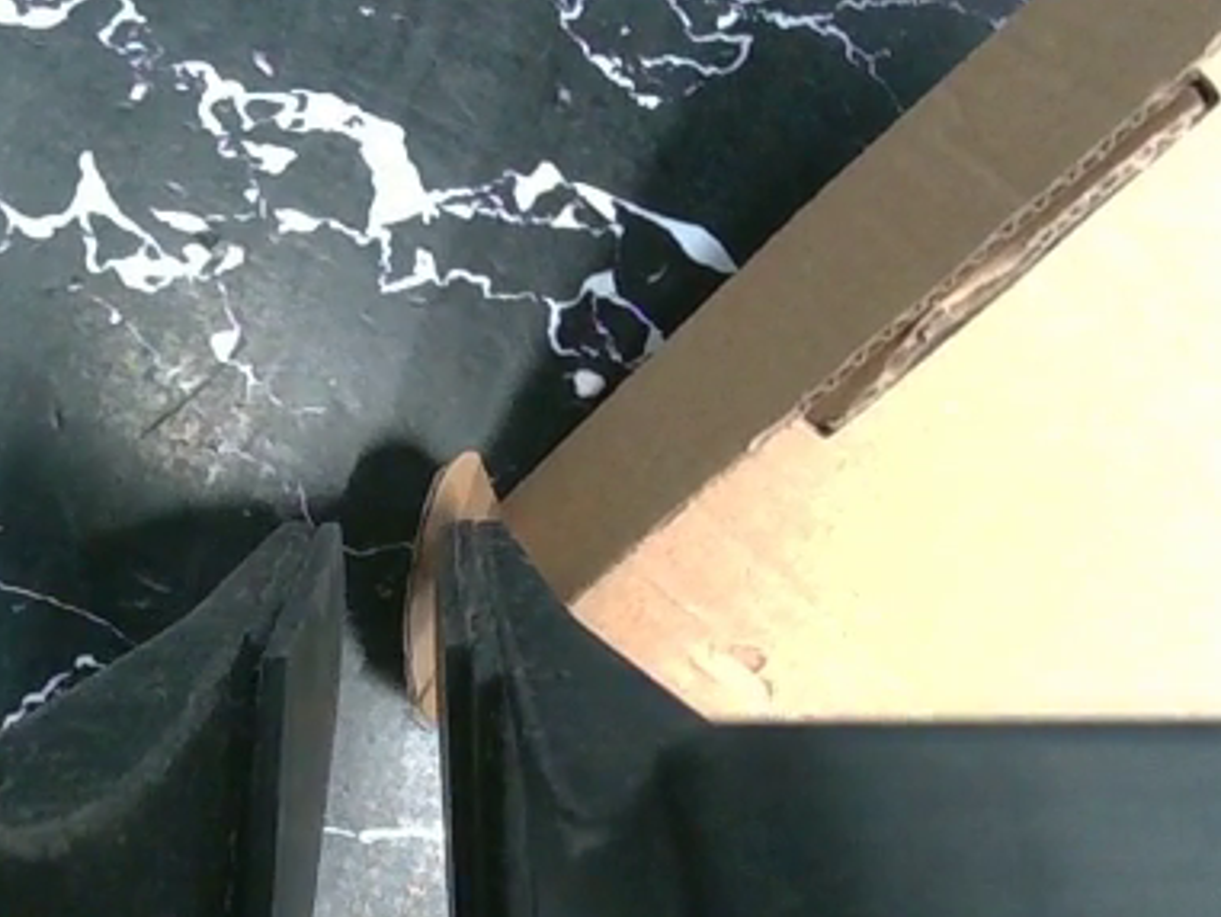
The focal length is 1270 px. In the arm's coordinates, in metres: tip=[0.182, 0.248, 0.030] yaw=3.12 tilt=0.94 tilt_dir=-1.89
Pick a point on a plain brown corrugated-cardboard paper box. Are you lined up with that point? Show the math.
Plain brown corrugated-cardboard paper box: pixel (1075, 418)
Spot straight below the gripper: (335, 528)
Gap right in the image ≈ 0.064 m
Gap up in the image ≈ 0.014 m
Image right, in the arm's axes = (cos(yaw), sin(yaw)) = (cos(3.12), sin(3.12)) = (-1.000, 0.022)
Image up, in the arm's axes = (-sin(yaw), cos(yaw)) = (-0.022, -1.000)
Move = gap right · image right + gap up · image up = 0.064 · (-1.000, 0.022) + 0.014 · (-0.022, -1.000) = (-0.064, -0.013) m
Target = tip + move = (0.182, 0.248) + (-0.064, -0.013) = (0.118, 0.235) m
Length of the move = √((-0.064)² + (-0.013)²) = 0.065 m
Lined up (within 0.02 m)? 0.065 ≥ 0.02, so no
